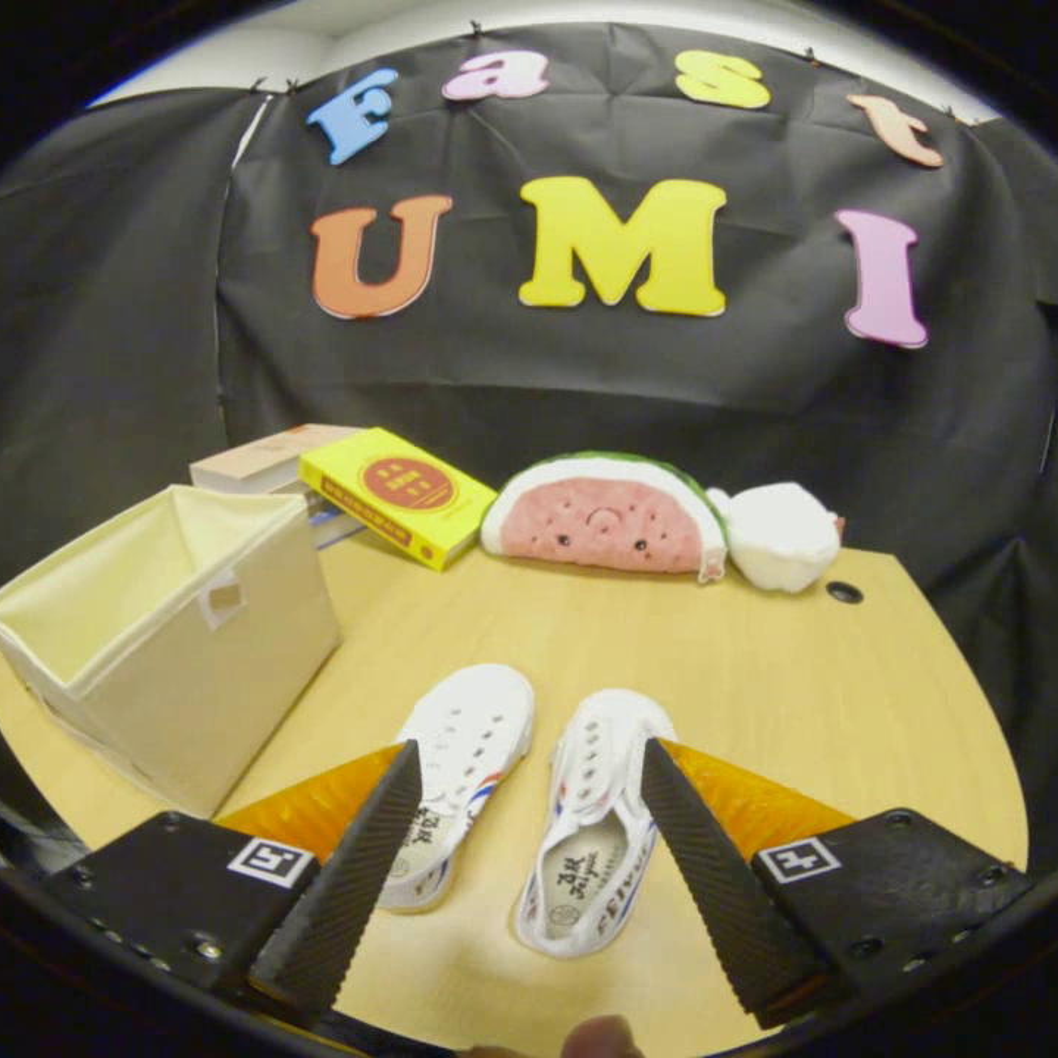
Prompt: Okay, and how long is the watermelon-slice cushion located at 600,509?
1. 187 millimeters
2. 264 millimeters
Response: 2. 264 millimeters

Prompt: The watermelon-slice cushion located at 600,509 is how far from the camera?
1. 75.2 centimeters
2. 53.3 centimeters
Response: 2. 53.3 centimeters

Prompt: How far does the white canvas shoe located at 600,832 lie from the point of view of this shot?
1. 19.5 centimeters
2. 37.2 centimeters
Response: 1. 19.5 centimeters

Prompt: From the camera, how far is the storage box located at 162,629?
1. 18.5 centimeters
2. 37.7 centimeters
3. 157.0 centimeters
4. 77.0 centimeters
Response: 1. 18.5 centimeters

